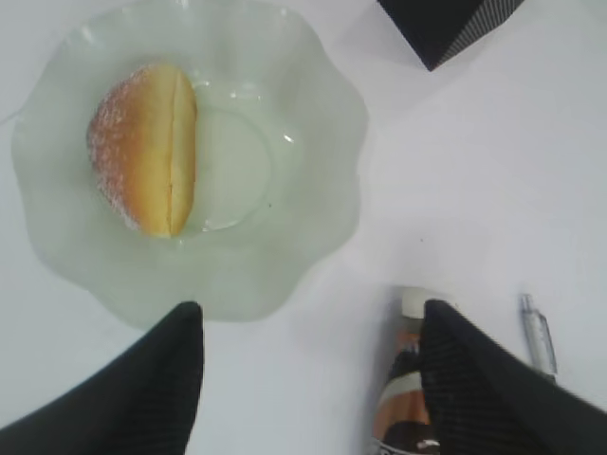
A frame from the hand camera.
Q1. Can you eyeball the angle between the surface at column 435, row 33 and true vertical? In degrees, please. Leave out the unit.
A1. 1

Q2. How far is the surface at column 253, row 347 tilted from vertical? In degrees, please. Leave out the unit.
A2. 90

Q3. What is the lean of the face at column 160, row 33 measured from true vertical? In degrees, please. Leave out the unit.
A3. 51

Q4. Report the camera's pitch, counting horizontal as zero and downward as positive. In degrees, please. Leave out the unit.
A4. 88

